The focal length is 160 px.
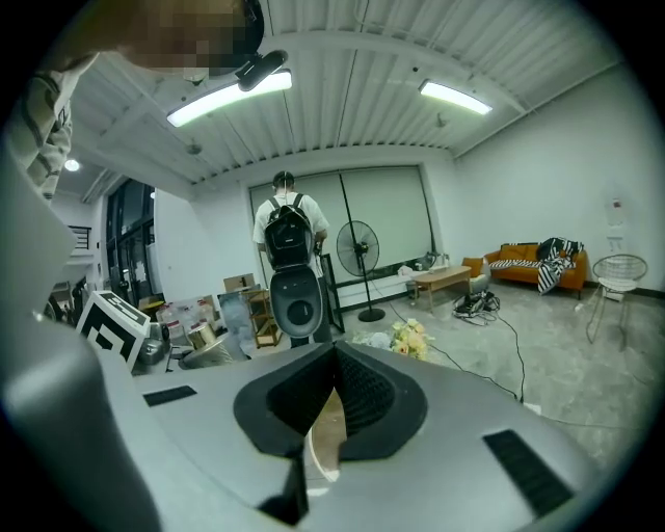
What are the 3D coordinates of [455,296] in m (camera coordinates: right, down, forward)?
(1.881, 0.518, 2.014)

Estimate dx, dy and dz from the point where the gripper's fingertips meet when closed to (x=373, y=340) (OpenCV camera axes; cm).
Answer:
(13.4, 19.2, 35.0)

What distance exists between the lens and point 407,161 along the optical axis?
2.485 metres

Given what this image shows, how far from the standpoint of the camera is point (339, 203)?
260.2cm

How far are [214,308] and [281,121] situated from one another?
303.0 centimetres

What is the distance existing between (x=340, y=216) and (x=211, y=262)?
7.865 ft

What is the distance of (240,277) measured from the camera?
2.262 metres

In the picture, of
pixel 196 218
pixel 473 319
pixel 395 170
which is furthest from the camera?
pixel 395 170

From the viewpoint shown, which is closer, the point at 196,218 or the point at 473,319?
the point at 473,319

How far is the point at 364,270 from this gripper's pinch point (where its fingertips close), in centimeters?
202.6

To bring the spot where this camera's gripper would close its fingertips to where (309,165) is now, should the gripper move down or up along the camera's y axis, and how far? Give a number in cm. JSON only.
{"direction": "up", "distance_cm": 165.5}

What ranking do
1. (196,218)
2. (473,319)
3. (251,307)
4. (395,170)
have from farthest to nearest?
(395,170) → (196,218) → (251,307) → (473,319)

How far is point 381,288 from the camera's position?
256.1 centimetres

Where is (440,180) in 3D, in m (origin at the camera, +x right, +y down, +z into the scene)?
(2.102, -1.634, 2.509)

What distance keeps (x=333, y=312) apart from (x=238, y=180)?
2.627 meters

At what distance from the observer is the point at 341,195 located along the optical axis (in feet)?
8.521

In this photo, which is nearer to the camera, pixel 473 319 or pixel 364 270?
pixel 473 319

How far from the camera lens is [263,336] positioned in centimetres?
178.5

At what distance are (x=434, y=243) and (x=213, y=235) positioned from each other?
4.133 metres

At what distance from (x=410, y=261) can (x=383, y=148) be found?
2.176 m

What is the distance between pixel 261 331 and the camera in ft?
6.237

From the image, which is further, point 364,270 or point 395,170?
point 395,170

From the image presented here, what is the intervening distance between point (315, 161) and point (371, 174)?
3.468ft

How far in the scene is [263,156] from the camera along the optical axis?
2.097 metres

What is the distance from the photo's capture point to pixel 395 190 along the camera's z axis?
268.3cm

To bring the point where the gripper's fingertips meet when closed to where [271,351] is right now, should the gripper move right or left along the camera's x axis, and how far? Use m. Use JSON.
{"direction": "left", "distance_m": 0.728}

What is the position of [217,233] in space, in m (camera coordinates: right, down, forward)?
(-1.984, -0.512, 2.294)
